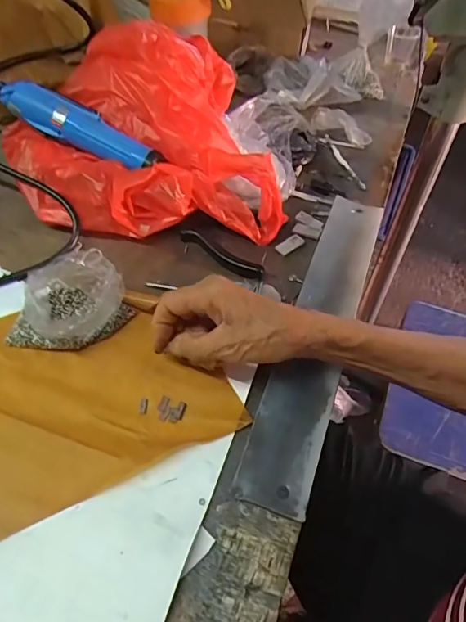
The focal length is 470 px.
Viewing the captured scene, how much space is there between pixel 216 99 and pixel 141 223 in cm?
16.5

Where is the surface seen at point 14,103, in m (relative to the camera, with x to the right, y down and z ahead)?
(-0.222, -0.210, 0.481)

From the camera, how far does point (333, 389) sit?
36.3 cm

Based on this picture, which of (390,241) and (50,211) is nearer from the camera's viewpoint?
(50,211)

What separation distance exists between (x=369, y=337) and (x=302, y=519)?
130 millimetres

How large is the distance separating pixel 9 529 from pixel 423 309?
1058 millimetres

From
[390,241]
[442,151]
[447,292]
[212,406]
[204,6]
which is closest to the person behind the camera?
[212,406]

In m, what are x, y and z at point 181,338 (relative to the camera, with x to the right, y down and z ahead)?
(-0.038, 0.020, 0.345)

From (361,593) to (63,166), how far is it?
482 millimetres

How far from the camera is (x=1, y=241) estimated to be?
0.475 m

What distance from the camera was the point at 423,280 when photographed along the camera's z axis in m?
1.431

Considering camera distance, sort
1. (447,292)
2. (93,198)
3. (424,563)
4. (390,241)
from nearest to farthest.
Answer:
(424,563) < (93,198) < (390,241) < (447,292)

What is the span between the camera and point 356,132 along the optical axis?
599 millimetres

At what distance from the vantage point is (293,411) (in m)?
0.349

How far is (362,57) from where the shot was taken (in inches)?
26.89

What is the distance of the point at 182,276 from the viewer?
0.445m

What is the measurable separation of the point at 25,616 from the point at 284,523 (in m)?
0.158

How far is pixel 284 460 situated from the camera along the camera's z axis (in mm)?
326

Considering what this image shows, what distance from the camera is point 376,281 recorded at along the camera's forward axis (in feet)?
2.864

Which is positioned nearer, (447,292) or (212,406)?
(212,406)

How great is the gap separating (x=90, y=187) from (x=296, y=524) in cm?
34.7

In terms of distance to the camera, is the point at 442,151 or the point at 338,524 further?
the point at 442,151

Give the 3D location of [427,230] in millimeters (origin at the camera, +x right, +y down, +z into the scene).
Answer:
(667, -275, 1622)
